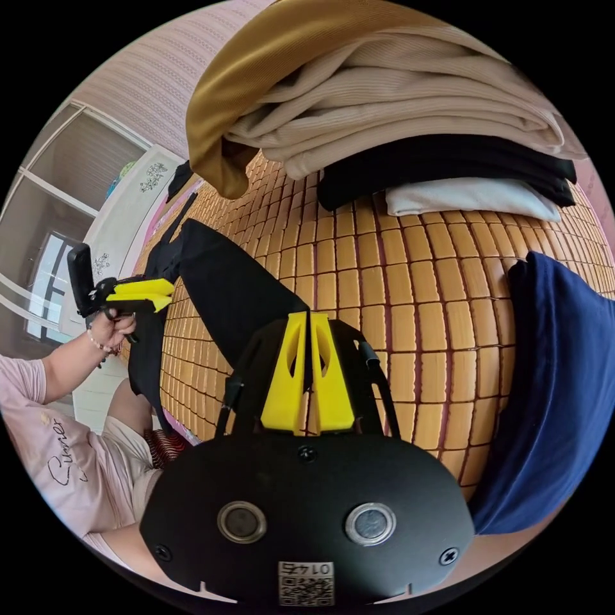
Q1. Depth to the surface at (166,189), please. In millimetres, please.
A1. roughly 1084 millimetres

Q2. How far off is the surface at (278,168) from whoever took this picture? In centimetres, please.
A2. roughly 32 centimetres

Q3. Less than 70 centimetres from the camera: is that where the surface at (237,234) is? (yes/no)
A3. yes

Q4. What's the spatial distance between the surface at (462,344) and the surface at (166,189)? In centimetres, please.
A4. roughly 206 centimetres

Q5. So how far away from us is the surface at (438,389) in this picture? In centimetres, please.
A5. roughly 12 centimetres

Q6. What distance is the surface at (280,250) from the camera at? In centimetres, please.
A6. roughly 24 centimetres

